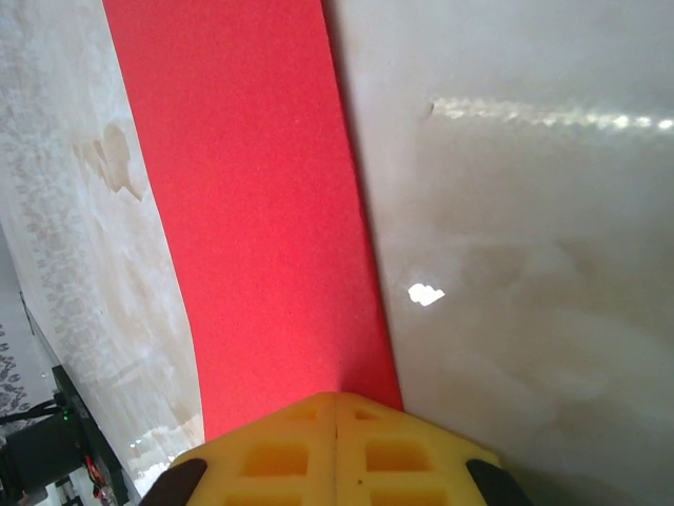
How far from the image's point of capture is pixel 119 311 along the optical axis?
21.4 cm

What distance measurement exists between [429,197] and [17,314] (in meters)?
0.763

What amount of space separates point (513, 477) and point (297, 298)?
0.170 ft

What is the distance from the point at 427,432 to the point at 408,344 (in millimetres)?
15

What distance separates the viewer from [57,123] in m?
0.203

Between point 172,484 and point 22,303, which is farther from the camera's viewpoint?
point 22,303

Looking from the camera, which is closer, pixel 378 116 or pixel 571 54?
pixel 571 54

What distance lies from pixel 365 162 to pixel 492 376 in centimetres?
3.9

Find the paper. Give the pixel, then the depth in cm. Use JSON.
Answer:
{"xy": [264, 210], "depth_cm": 9.1}

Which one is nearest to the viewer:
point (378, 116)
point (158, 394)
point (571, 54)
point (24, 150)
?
point (571, 54)

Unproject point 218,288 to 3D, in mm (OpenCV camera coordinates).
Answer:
(-34, 9, 119)

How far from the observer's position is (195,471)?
60 mm

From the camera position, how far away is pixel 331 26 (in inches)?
2.61

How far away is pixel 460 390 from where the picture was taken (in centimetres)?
6.7

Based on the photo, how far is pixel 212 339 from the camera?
0.133 meters

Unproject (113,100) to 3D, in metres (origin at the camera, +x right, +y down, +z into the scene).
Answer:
(-0.077, -0.054, 0.141)

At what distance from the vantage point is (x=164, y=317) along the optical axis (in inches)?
6.45

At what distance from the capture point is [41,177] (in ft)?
0.877
